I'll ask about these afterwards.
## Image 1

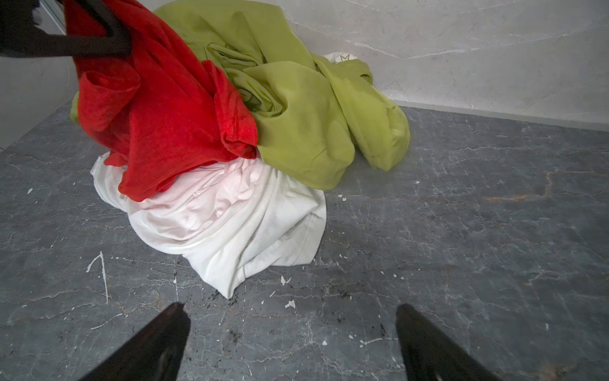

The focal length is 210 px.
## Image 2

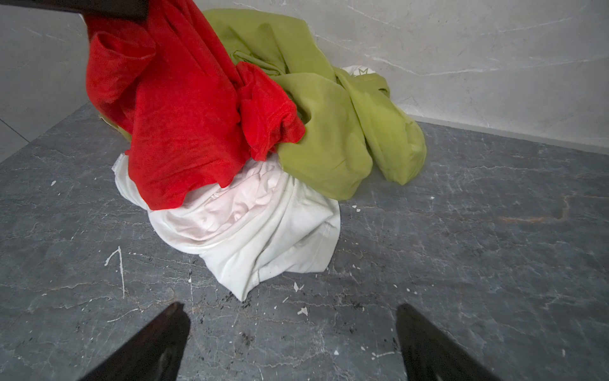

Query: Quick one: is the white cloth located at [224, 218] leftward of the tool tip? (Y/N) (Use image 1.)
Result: Y
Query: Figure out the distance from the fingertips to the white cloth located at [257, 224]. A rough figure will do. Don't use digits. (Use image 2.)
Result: Fifteen centimetres
